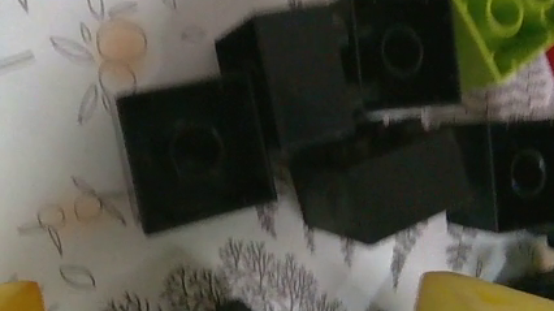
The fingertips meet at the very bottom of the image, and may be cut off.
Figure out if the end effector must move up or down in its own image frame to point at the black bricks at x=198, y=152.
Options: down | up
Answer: up
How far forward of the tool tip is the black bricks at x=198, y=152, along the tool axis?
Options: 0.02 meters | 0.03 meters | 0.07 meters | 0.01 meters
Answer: 0.03 meters
